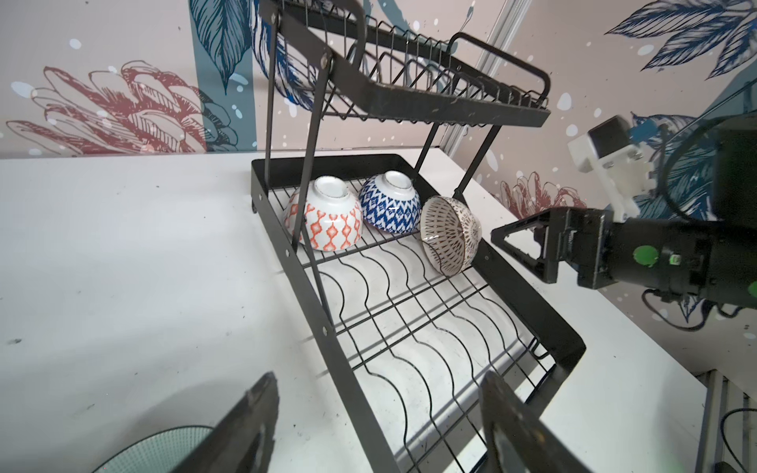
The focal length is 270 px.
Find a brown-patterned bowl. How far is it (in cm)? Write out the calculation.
Pixel: (448, 233)
Edges: (435, 268), (460, 201)
Apparent size = √((460 - 435)² + (268 - 201)²) = 72 px
Physical size ≈ 10.8 cm
Depth = focal length · physical size / apparent size = 270 · 10.8 / 72 = 40.5 cm
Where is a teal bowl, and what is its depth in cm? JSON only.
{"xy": [160, 450], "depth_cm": 16.5}
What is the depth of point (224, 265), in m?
0.325
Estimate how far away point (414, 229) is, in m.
0.447
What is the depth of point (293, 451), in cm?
22.6
